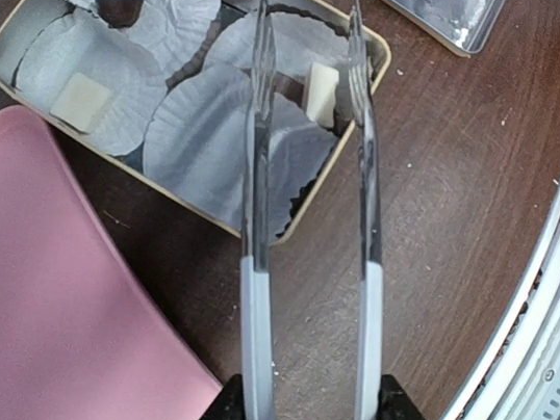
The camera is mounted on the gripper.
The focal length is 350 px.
1. Depth estimate for the whitish chocolate @ [322, 93], please. Answer in millimeters.
The depth is 171 millimetres.
2. what is distance of the open tin @ [384, 52] to the camera
Answer in millimeters.
I'd say 151 millimetres.
3. Along the camera's depth axis, how much farther is the spot at pixel [30, 294] than the spot at pixel [365, 369] (millimeters)?
Depth difference is 94 millimetres.
4. What's the depth of the spot at pixel [541, 42] in this frame (millimeters)?
I'd estimate 221 millimetres.
5. How much distance separates the camera from the spot at pixel [228, 45] (millimeters)?
Roughly 184 millimetres.
